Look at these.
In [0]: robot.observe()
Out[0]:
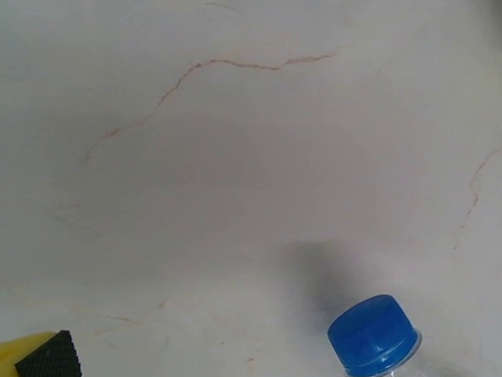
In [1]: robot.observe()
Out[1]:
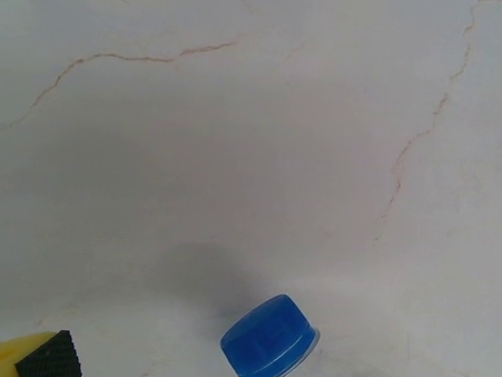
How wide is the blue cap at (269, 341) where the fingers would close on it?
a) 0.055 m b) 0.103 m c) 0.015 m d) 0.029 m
d
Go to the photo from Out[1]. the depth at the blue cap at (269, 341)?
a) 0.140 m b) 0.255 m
a
